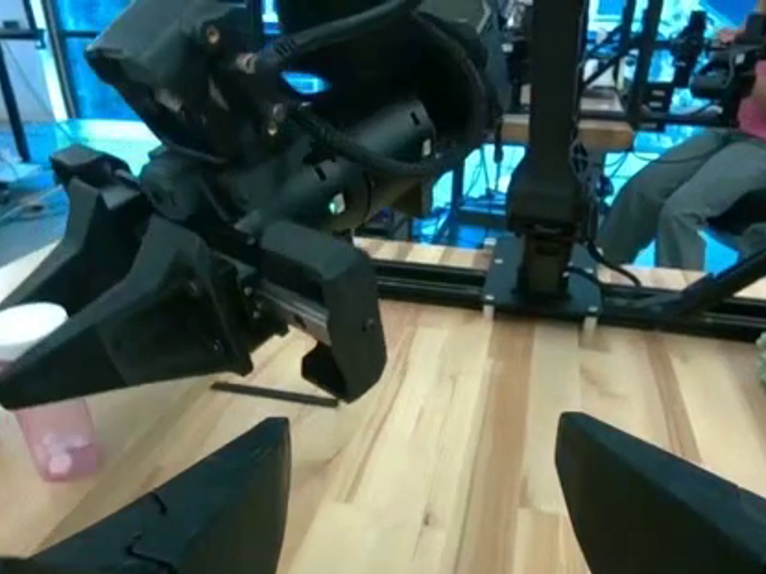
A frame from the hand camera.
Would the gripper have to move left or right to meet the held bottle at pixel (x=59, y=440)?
left

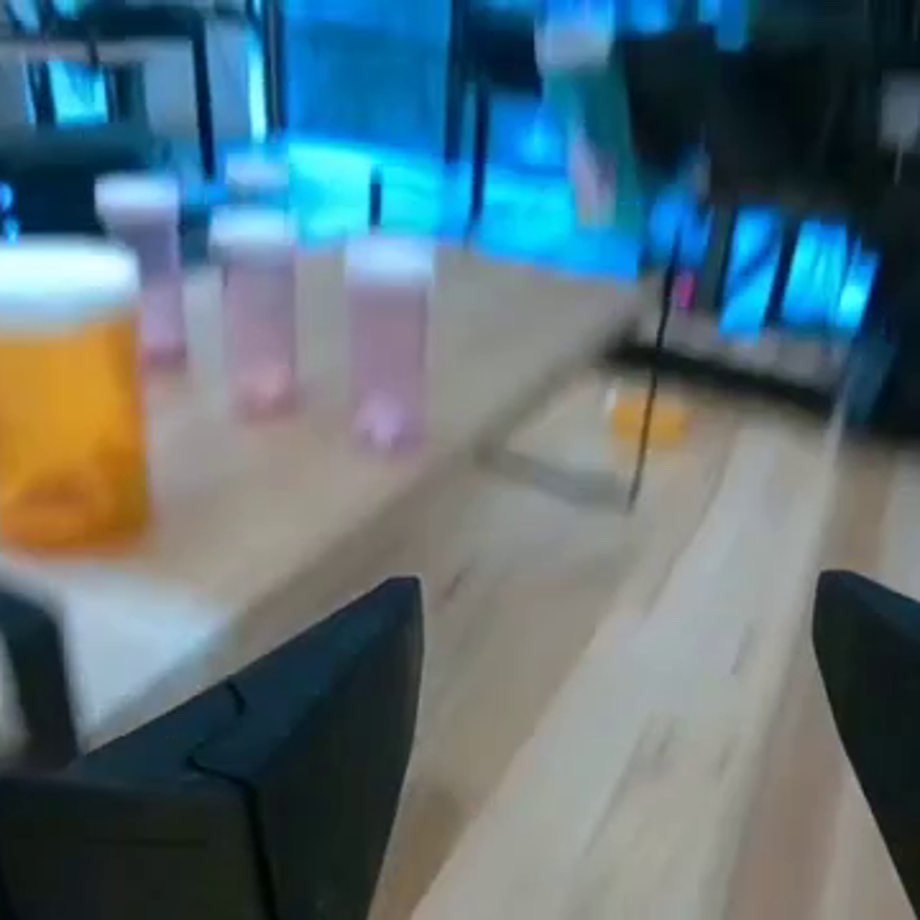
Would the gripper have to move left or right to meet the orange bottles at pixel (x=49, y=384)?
left

